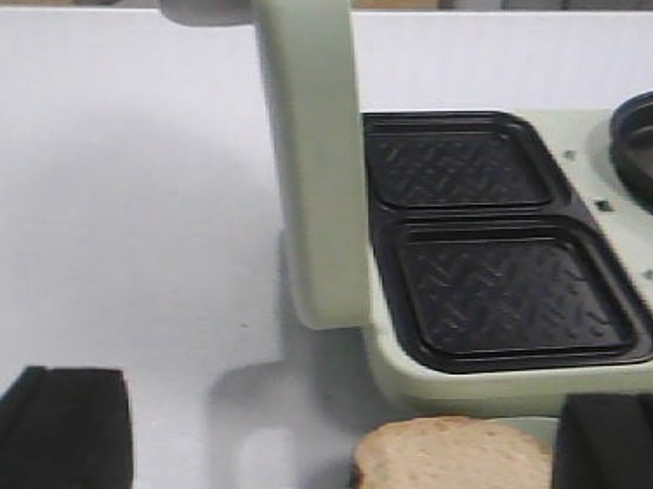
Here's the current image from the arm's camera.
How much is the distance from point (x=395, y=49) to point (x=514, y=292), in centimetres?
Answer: My estimate is 42.8 centimetres.
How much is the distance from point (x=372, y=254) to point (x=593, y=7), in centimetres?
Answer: My estimate is 108.8 centimetres.
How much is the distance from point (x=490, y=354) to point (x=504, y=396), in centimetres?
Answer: My estimate is 2.0 centimetres.
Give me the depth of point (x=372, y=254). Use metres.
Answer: About 0.459 metres.
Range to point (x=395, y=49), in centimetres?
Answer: 81.7 centimetres.
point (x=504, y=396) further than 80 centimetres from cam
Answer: No
